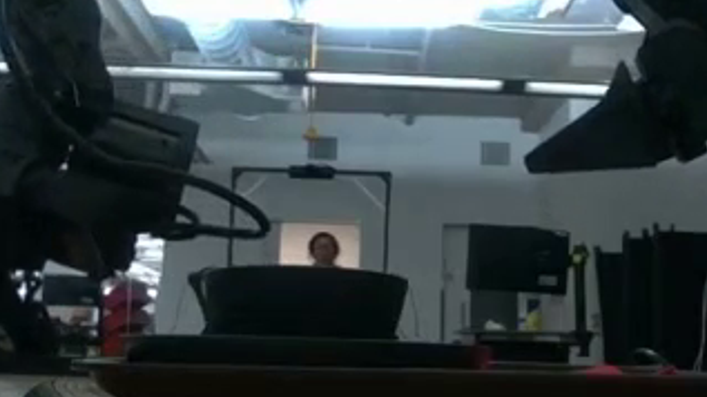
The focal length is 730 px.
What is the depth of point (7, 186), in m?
0.381
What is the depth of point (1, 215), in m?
0.383
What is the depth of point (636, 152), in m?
0.403
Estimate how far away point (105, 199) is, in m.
0.387
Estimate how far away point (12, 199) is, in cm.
37.9
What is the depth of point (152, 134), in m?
0.459
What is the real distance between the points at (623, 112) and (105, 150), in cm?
30.6
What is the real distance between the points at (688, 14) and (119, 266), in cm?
34.2
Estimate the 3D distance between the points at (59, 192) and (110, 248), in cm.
3.9
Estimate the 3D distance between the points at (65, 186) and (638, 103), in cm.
30.9
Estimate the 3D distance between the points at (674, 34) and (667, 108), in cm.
3.3
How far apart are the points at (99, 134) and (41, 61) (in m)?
0.055
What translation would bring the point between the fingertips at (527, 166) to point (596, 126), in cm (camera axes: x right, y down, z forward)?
3.3, -1.8, -2.9
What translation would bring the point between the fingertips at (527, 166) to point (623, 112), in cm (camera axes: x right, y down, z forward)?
4.7, -2.5, -3.5
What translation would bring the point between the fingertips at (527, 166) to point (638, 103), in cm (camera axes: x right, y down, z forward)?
4.7, -2.5, -5.7
